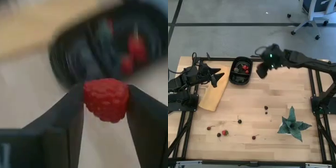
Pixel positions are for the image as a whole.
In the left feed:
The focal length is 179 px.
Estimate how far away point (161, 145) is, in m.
0.063
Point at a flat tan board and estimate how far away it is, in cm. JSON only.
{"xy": [21, 30], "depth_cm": 41.3}
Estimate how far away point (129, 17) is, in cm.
36.4
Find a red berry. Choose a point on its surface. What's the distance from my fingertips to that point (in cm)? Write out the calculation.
Where the fingertips would meet: pixel (104, 98), depth ≈ 10.9 cm
Red berry: pixel (106, 99), depth ≈ 9.5 cm
Ahead = object depth − fingertip depth = 9.5 − 10.9 = -1.4 cm
Right of the fingertips ≈ 0.0 cm
Down from the fingertips ≈ -0.2 cm
Straight-line distance = √(ahead² + right² + down²) = √((-1.4)² + 0.0² + (-0.2)²) = 1.4 cm
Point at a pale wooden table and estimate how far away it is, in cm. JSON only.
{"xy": [15, 99], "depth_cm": 36.9}
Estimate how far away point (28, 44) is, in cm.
40.0
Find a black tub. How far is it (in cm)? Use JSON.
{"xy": [115, 46], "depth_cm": 36.0}
